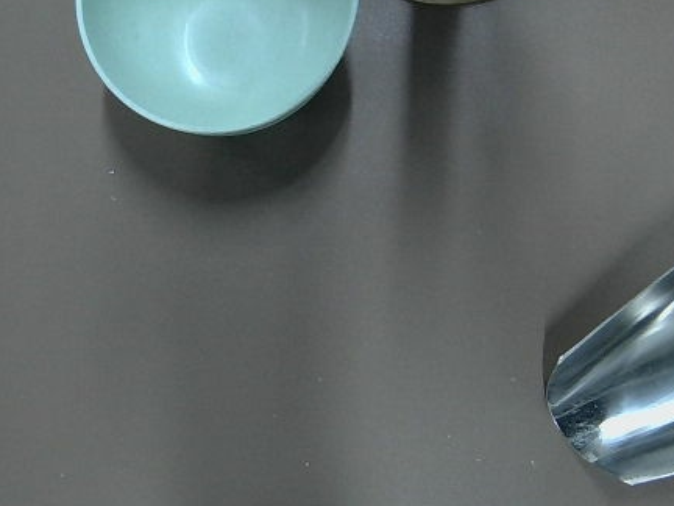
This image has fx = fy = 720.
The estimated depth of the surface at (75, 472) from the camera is 0.377 metres.
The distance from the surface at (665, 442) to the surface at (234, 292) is 0.227 metres.
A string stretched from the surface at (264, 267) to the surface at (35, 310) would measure 0.129 metres.
